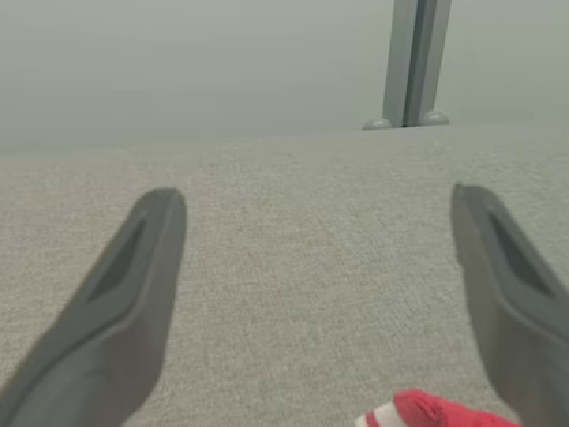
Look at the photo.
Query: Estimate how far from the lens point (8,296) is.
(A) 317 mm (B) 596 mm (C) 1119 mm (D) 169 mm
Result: (A) 317 mm
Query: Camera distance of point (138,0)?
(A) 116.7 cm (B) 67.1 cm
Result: (B) 67.1 cm
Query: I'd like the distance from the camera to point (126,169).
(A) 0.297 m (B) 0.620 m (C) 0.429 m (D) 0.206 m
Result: (C) 0.429 m
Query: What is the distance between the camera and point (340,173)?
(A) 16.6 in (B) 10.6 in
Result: (A) 16.6 in
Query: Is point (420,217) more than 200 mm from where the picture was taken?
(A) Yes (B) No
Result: (A) Yes
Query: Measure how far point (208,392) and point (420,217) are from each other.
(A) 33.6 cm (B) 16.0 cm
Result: (B) 16.0 cm
